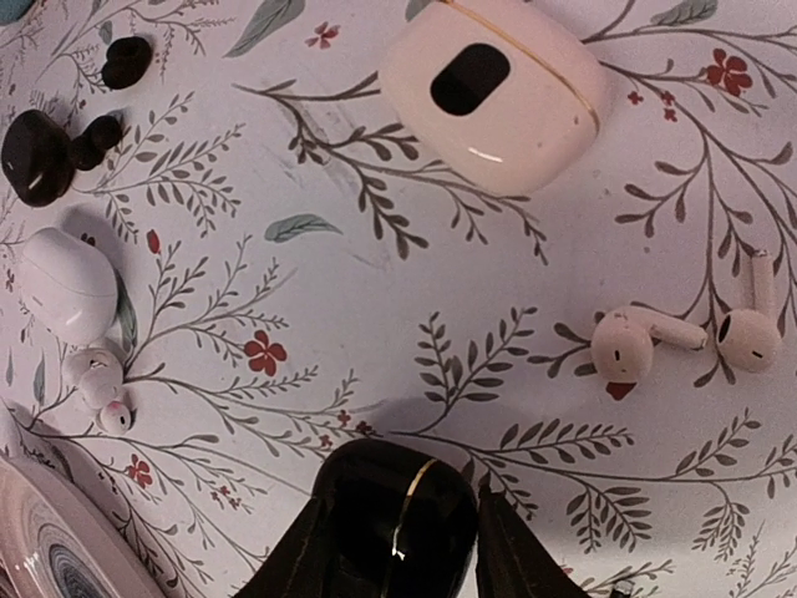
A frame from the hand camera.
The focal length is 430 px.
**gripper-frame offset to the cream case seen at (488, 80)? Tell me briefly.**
It's 18 millimeters right, 94 millimeters up and 31 millimeters forward.

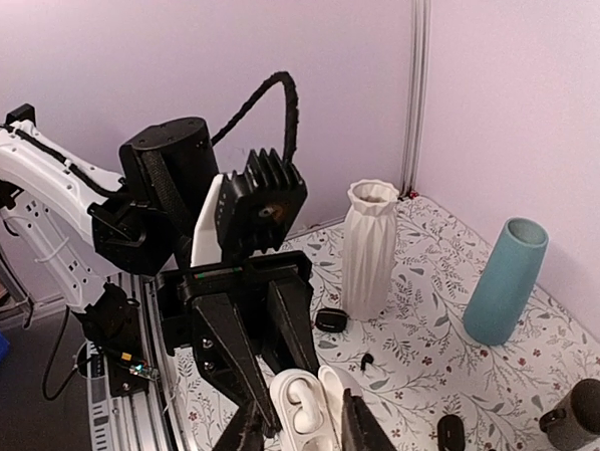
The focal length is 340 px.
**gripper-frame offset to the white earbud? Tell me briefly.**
It's 4 millimeters right, 46 millimeters down and 28 millimeters forward.

